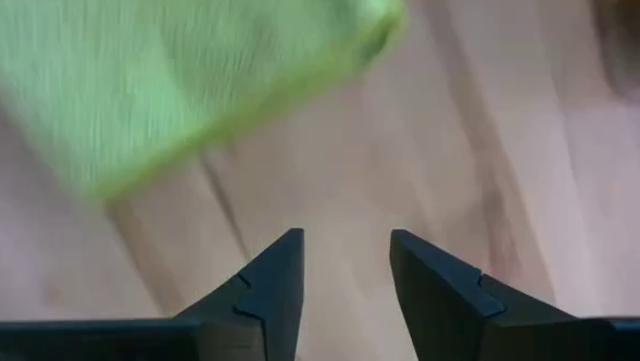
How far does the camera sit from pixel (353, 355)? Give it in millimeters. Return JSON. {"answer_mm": 177}
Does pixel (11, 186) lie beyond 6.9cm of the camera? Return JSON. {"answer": true}
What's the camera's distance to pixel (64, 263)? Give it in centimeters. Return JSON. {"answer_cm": 15}
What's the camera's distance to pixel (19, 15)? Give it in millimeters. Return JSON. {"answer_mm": 122}
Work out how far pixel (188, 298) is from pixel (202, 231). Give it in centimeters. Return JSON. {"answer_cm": 3}
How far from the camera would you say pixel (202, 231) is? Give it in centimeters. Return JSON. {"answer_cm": 15}
